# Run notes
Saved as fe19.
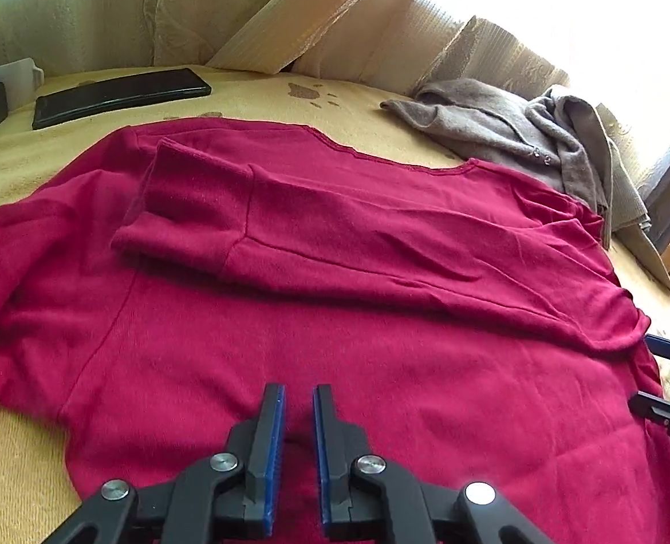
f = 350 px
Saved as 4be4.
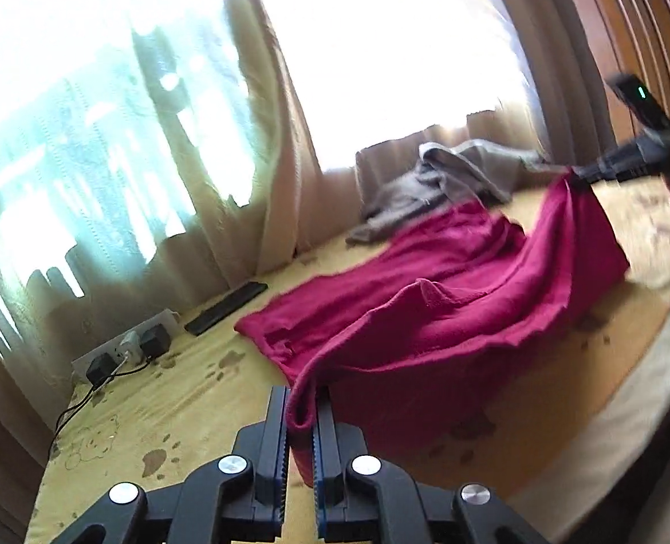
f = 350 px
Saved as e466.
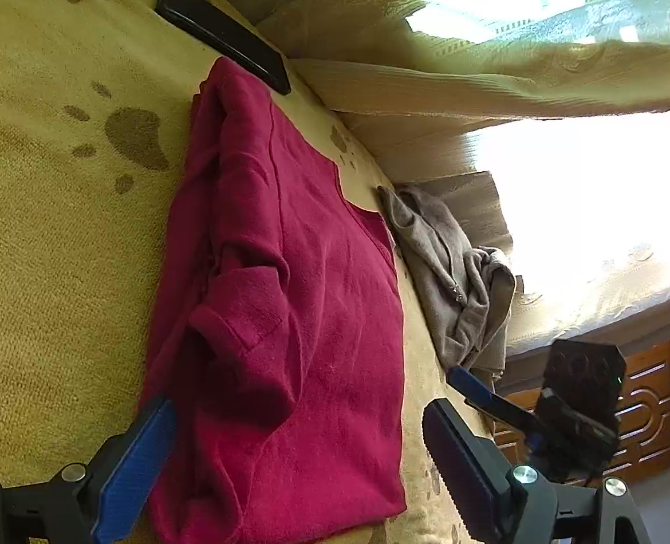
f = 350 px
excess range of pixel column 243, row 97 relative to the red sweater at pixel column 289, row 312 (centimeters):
3.0
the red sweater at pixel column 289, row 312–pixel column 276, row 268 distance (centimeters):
1.7
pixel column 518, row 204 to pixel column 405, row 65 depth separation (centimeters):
23.9
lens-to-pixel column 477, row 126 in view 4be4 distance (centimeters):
88.2
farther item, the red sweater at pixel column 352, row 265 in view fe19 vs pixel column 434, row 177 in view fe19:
pixel column 434, row 177 in view fe19
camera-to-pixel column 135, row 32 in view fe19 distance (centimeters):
27.4
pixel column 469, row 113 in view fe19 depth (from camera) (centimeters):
38.0
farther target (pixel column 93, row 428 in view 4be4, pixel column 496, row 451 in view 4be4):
pixel column 93, row 428 in view 4be4
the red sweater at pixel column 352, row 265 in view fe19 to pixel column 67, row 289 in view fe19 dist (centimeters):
13.1
